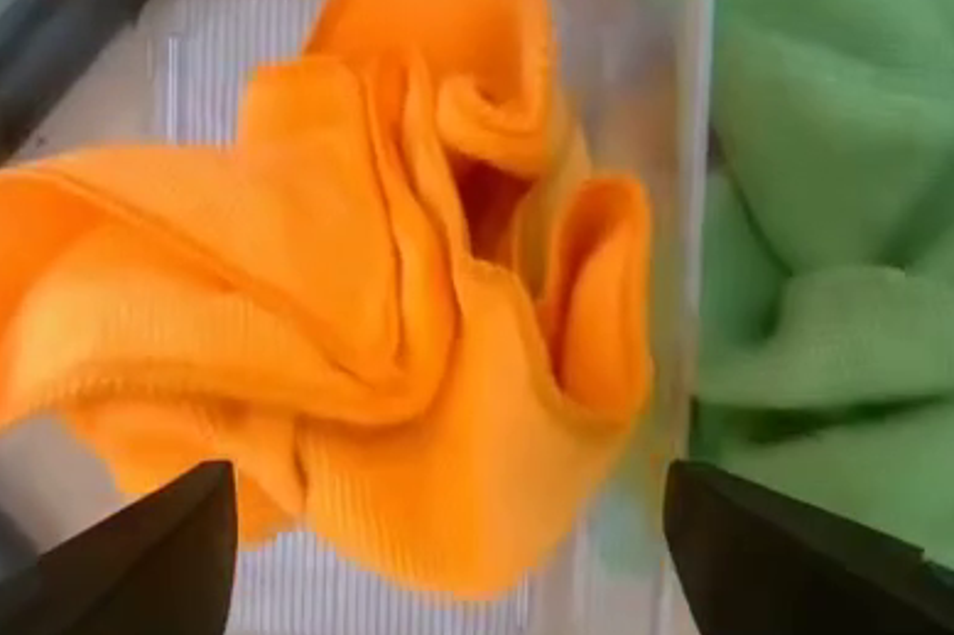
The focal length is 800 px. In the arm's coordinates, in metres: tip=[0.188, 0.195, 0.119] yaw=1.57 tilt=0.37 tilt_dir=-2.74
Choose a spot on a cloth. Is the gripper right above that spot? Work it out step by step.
Cloth: pixel (322, 302)
Where the gripper would land: (470, 470)
Error right in the picture ≈ -0.029 m
Error up in the picture ≈ 0.032 m
Picture right, in the arm's axes = (cos(yaw), sin(yaw)) = (cos(1.57), sin(1.57)) = (0.001, 1.000)
Picture up, in the arm's axes = (-sin(yaw), cos(yaw)) = (-1.000, 0.001)
Move = error right × picture right + error up × picture up = -0.029 × (0.001, 1.000) + 0.032 × (-1.000, 0.001) = (-0.032, -0.029) m
Goal = tip + move = (0.188, 0.195) + (-0.032, -0.029) = (0.156, 0.166) m
Length of the move = √((-0.032)² + (-0.029)²) = 0.043 m
Lined up (within 0.02 m)? 0.043 ≥ 0.02, so no
